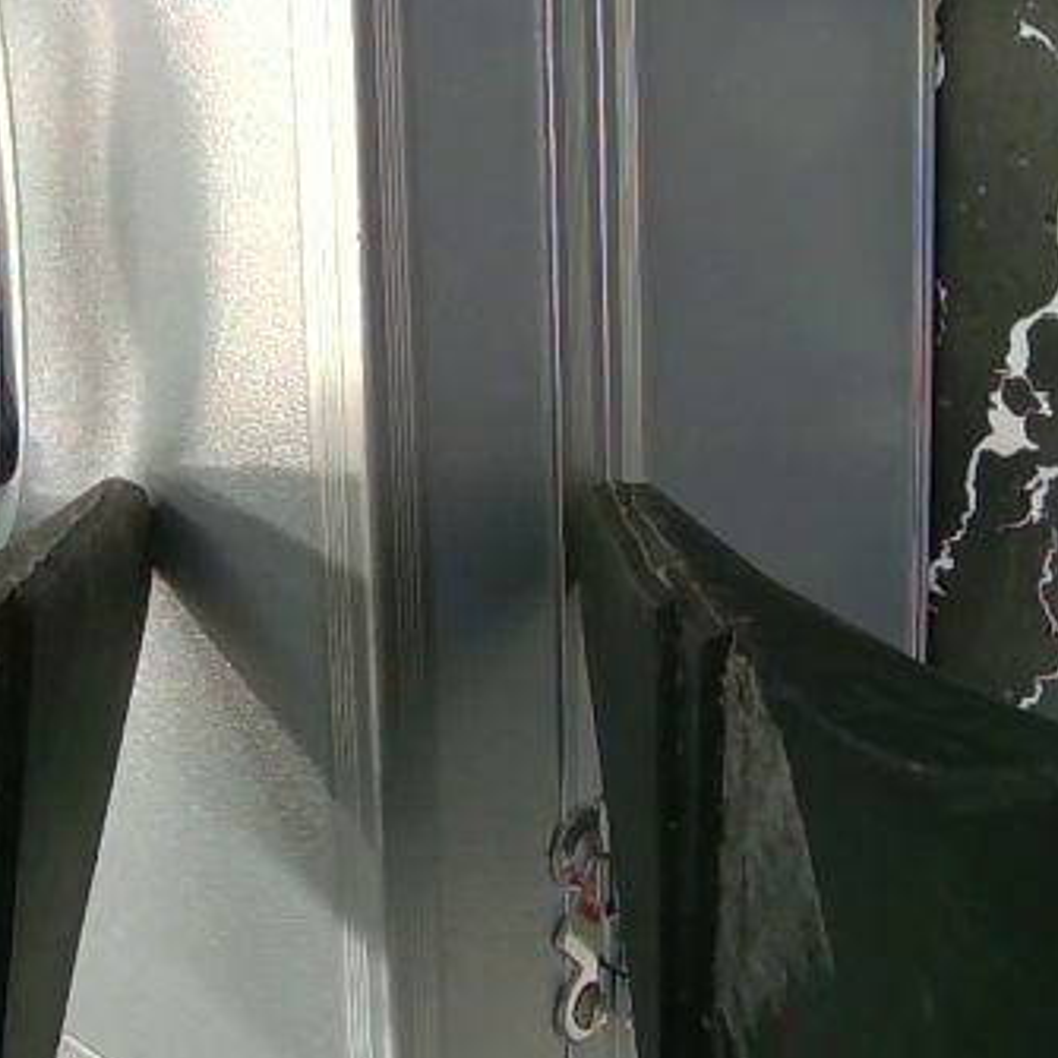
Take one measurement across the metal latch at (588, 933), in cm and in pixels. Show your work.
True size: about 2.9 cm
Edge pixels: (586, 810), (591, 1034)
Apparent size = sqrt((591 - 586)^2 + (1034 - 810)^2) = 224 px
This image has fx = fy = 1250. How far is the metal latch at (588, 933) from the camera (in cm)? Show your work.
Distance from the camera = focal length * true size / apparent size = 1250 * 2.9 / 224 = 16.2 cm
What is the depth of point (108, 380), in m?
0.15
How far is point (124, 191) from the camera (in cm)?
14.3
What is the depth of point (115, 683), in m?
0.13
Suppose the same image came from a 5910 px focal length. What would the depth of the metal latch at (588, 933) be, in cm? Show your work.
Distance from the camera = focal length * true size / apparent size = 5910 * 2.9 / 224 = 76.5 cm
